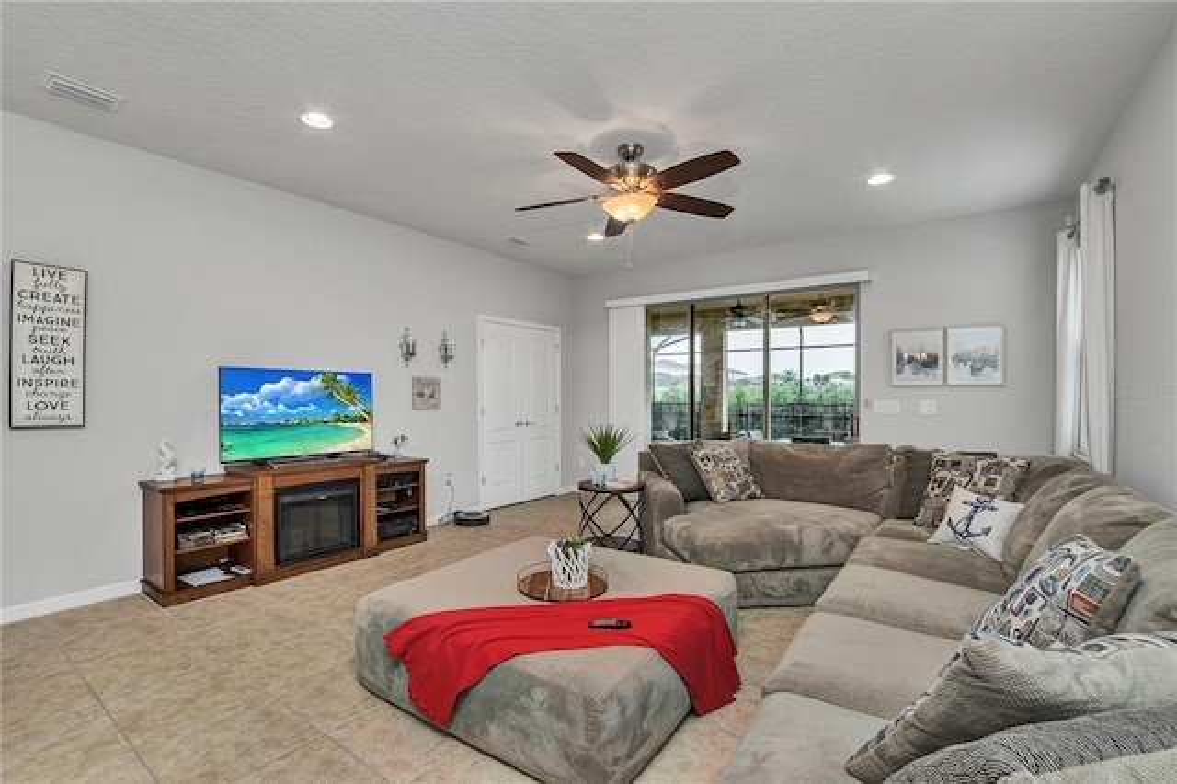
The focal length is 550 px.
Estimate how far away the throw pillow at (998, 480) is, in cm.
313.7
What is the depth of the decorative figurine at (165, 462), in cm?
355.7
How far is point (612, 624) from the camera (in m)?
2.014
